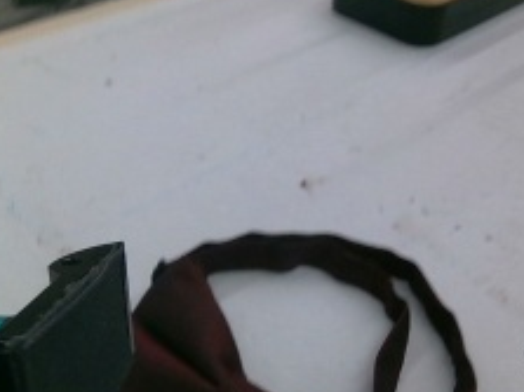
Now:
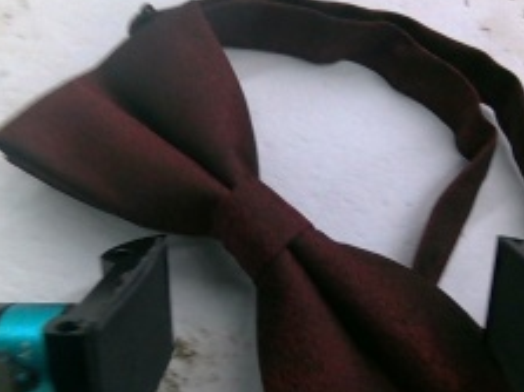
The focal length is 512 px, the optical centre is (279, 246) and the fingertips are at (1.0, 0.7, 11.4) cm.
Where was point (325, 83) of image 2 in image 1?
[287, 285]
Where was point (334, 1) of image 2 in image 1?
[284, 232]
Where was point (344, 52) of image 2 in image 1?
[299, 260]
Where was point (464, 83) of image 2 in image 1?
[381, 273]
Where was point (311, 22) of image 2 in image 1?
[271, 247]
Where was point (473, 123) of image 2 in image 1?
[392, 298]
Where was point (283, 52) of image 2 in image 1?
[256, 267]
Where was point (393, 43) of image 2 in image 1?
[330, 250]
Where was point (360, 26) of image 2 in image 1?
[306, 244]
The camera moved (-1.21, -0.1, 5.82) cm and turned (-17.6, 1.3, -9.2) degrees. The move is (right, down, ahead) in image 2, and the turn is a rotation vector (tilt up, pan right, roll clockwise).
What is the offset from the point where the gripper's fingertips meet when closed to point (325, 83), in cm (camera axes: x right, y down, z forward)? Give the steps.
Match in image 1: (287, 285)
Lens distortion: small
Corrected for the turn = (287, 285) rotated by (17.6, -1.3, 9.2) degrees = (282, 126)
Parallax in x = 282 - 325 = -43 px
Pixels from centre = 282 - 279 = 3 px
Depth = (focal length * move right - pixels from centre * move ahead) / parallax = (512 * (-1.21) - 3 * 5.82) / (-43) = (-619.52 - 17.46) / (-43) = -636.98 / (-43) = 14.8 cm
Right of the camera = (x - centre x) * depth / focal length = (325 - 279) * 14.8 / 512 = 1.3 cm
Down from the camera = (y - centre y) * depth / focal length = (83 - 246) * 14.8 / 512 = -4.7 cm
From the fingertips = (right, down, depth) - fingertips = (1.3, -4.7, 14.8) - (1.0, 0.7, 11.4) = (0.3, -5.4, 3.4) cm
Is that point where the fingertips would close? no
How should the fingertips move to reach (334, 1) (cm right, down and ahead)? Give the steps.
Match in image 1: (284, 232)
Lens distortion: small
Corrected for the turn = (284, 232) rotated by (17.6, -1.3, 9.2) degrees = (288, 69)
Parallax in y = 69 - 1 = 68 px
Pixels from centre = 69 - 246 = -177 px
Depth = (focal length * move down - pixels from centre * move ahead) / parallax = (512 * (-0.1) - (-177) * 5.82) / 68 = (-51.2 - (-1030.14)) / 68 = 978.94 / 68 = 14.4 cm
Right of the camera = (x - centre x) * depth / focal length = (334 - 279) * 14.4 / 512 = 1.5 cm
Down from the camera = (y - centre y) * depth / focal length = (1 - 246) * 14.4 / 512 = -6.9 cm
From the fingertips = (right, down, depth) - fingertips = (1.5, -6.9, 14.4) - (1.0, 0.7, 11.4) = (0.5, -7.6, 3.0) cm
Is that point where the fingertips would close? no
